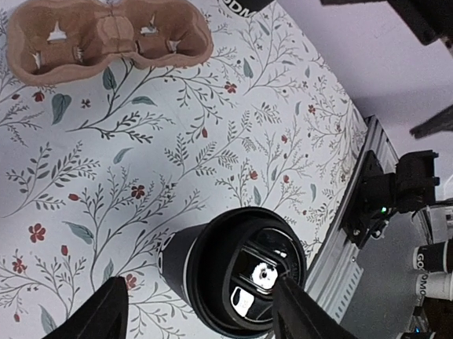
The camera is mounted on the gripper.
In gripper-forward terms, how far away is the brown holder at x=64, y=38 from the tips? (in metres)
0.214 m
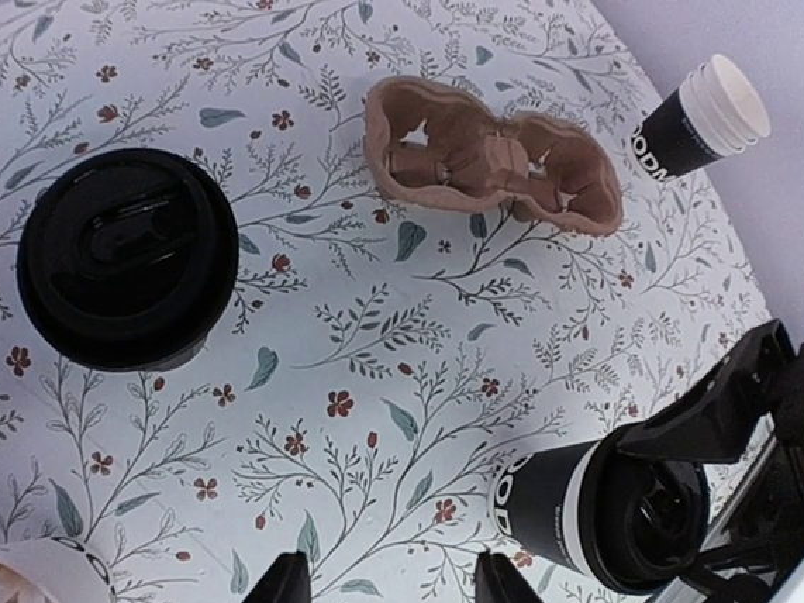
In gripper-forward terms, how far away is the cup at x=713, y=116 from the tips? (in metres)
0.315 m
